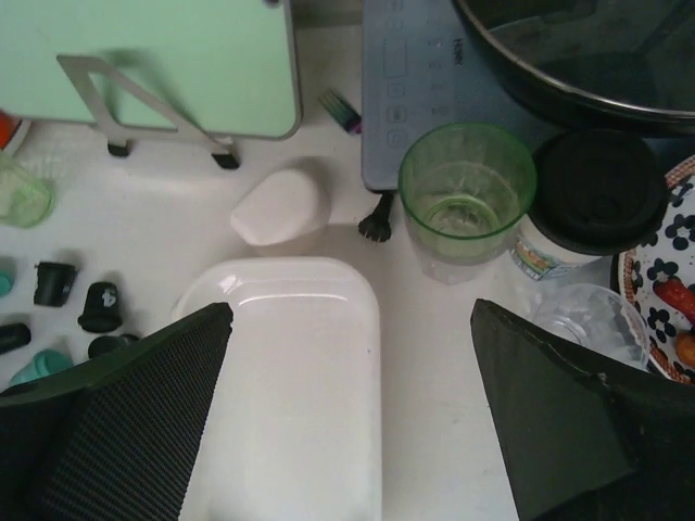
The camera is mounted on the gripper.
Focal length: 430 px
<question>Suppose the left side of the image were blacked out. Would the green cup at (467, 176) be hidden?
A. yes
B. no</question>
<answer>B</answer>
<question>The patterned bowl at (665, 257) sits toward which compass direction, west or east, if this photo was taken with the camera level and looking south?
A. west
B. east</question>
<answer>A</answer>
